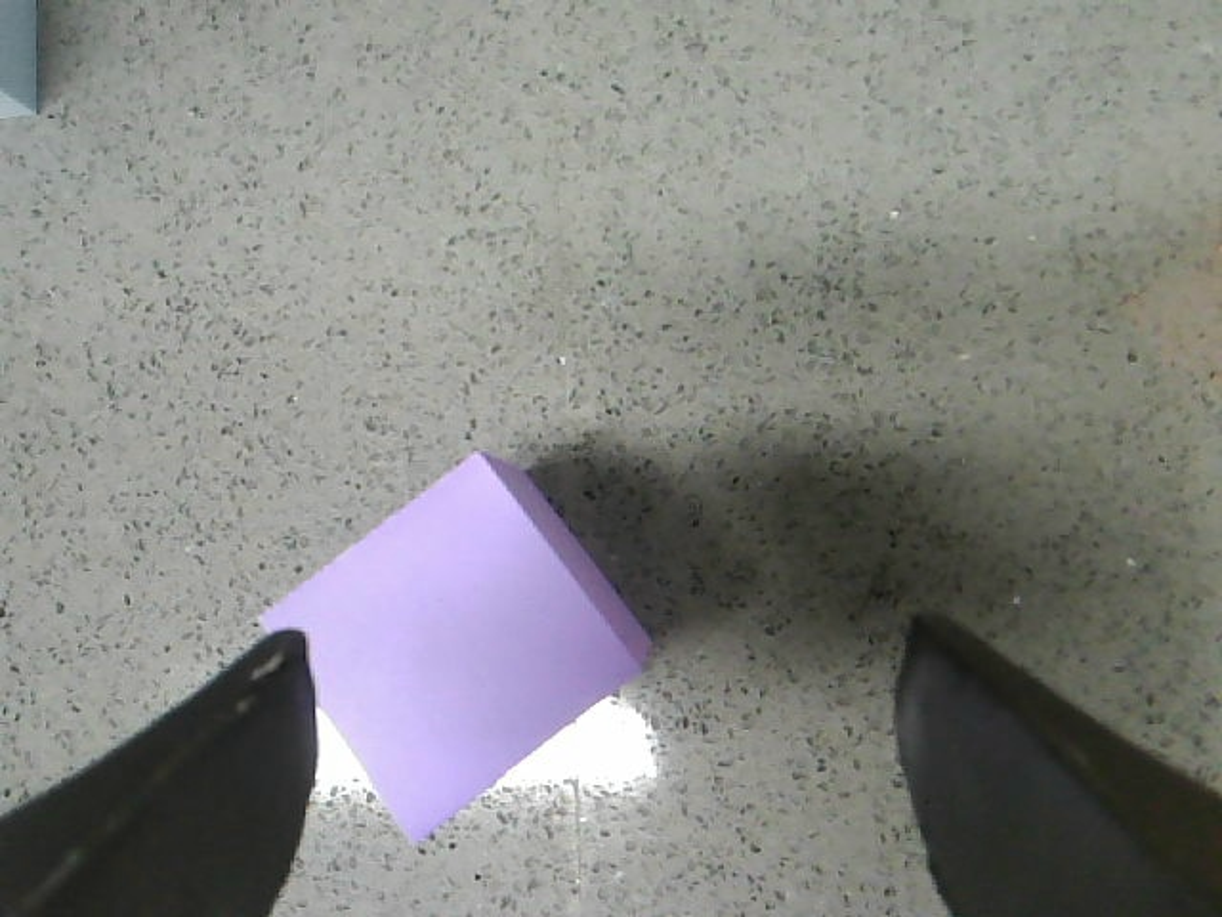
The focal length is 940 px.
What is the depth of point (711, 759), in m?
0.252
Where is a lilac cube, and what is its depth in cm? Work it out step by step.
Position in the image: (464, 629)
Edges: (374, 531), (536, 746)
Size in pixels = sqrt((536 - 374)^2 + (746 - 531)^2) = 269 px
True size ≈ 5.7 cm
Distance = focal length * true size / size in pixels = 940 * 5.7 / 269 = 19.9 cm
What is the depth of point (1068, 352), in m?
0.256
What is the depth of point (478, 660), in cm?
19.9
